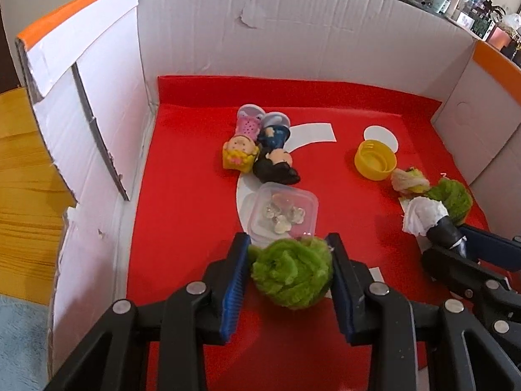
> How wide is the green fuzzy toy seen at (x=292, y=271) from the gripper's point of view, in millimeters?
30 millimetres
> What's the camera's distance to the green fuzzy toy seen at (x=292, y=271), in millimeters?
86 millimetres
